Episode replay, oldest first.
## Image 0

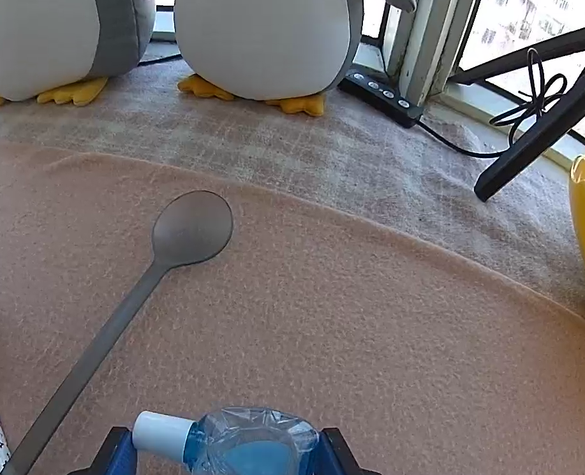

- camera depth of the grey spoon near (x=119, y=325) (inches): 5.9
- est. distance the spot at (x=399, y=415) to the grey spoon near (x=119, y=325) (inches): 4.8
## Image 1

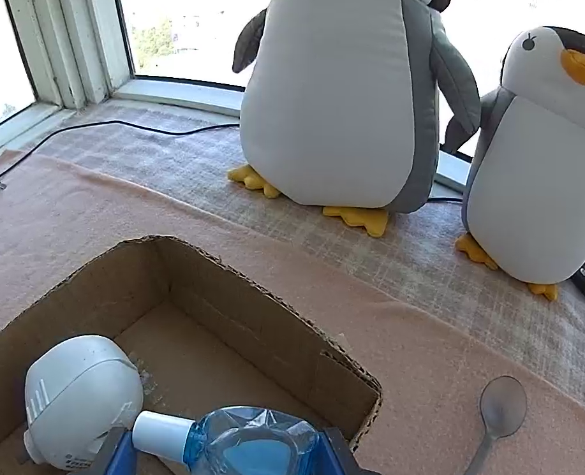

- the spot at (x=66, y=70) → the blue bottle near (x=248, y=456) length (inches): 23.6
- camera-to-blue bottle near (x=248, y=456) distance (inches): 3.7
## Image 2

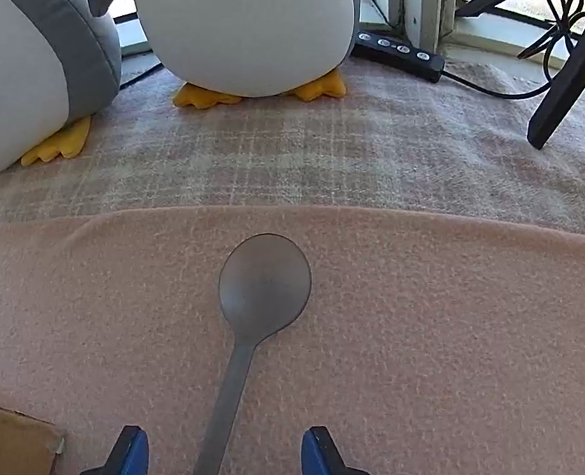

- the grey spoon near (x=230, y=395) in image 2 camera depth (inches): 5.3
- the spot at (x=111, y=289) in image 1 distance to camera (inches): 8.6
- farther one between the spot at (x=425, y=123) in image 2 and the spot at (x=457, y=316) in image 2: spot at (x=425, y=123) in image 2
